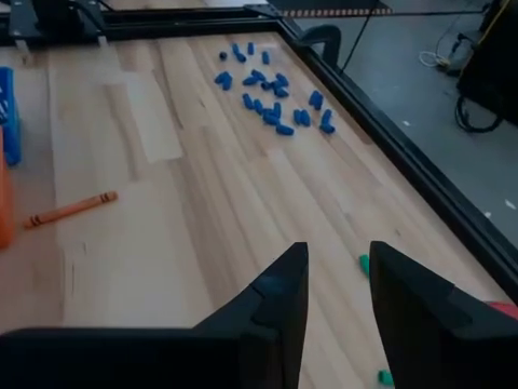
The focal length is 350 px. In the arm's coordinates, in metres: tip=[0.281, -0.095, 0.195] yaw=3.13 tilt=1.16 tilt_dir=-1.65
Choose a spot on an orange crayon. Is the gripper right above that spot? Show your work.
Orange crayon: at (39, 219)
Spot straight below the gripper: below the image
Error right in the image ≈ -0.233 m
Error up in the image ≈ 0.150 m
Image right, in the arm's axes = (cos(yaw), sin(yaw)) = (cos(3.13), sin(3.13)) = (-1.000, 0.012)
Image up, in the arm's axes = (-sin(yaw), cos(yaw)) = (-0.012, -1.000)
Move = error right · image right + error up · image up = -0.233 · (-1.000, 0.012) + 0.150 · (-0.012, -1.000) = (0.231, -0.153) m
New position = tip + move = (0.281, -0.095) + (0.231, -0.153) = (0.512, -0.248) m
Distance to move = √(0.231² + (-0.153)²) = 0.277 m
Lined up (within 0.02 m)? 0.277 ≥ 0.02, so no
